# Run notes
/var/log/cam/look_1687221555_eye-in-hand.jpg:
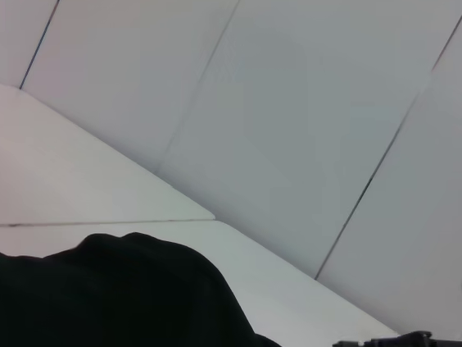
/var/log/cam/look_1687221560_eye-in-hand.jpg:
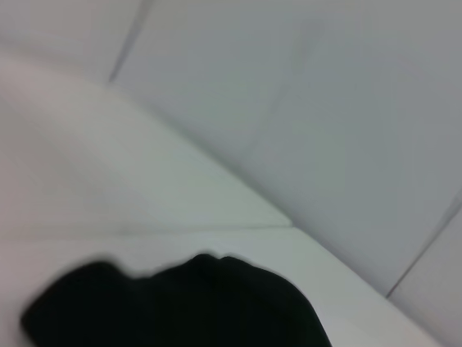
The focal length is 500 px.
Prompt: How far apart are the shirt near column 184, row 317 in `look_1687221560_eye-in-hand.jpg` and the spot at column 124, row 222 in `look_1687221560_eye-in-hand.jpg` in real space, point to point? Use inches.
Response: 5.9 inches

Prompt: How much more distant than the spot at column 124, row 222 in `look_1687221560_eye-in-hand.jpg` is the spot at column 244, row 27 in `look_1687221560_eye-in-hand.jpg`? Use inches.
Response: 18.7 inches

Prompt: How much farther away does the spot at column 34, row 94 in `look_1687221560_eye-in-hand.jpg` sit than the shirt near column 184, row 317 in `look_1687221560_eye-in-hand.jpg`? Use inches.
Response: 12.9 inches

